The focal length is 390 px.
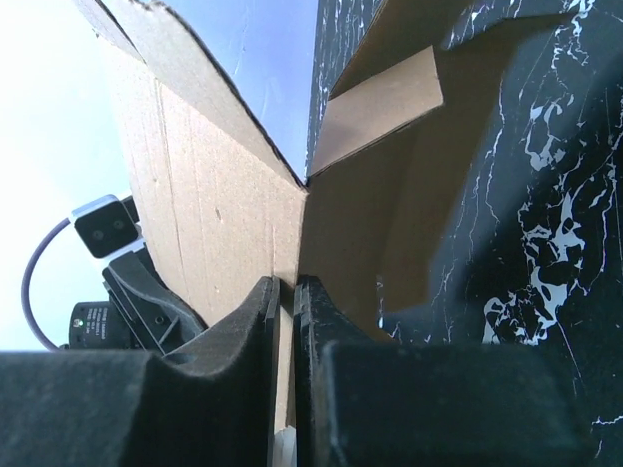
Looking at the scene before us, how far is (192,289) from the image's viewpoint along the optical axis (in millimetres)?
241

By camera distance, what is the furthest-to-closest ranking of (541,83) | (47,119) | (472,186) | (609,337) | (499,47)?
(47,119) > (472,186) > (499,47) > (541,83) > (609,337)

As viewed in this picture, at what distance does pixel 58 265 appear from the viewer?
2.458 ft

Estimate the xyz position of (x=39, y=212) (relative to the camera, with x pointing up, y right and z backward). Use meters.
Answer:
(0.038, -0.498, -0.714)

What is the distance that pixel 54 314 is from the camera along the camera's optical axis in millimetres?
771

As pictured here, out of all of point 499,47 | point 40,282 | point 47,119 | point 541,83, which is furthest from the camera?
point 40,282

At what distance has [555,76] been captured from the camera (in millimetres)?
229

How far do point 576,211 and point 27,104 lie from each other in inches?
31.23

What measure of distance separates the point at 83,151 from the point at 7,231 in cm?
20.3

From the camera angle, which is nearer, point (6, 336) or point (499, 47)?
point (499, 47)

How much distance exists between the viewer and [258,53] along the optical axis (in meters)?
0.733

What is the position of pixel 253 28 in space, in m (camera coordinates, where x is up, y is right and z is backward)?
(0.374, -0.106, -0.716)

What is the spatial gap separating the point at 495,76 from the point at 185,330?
281mm

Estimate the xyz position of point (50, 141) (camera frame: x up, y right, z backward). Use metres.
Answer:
(0.161, -0.458, -0.684)

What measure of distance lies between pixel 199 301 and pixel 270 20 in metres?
0.645

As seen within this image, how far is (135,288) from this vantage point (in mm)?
290

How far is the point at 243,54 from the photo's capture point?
72.7 centimetres

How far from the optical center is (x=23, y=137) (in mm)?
671

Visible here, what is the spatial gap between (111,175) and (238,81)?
0.970 feet

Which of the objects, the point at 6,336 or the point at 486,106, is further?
the point at 6,336

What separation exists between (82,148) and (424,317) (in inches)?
25.95

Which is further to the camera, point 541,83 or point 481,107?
point 481,107

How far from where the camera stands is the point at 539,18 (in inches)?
9.45
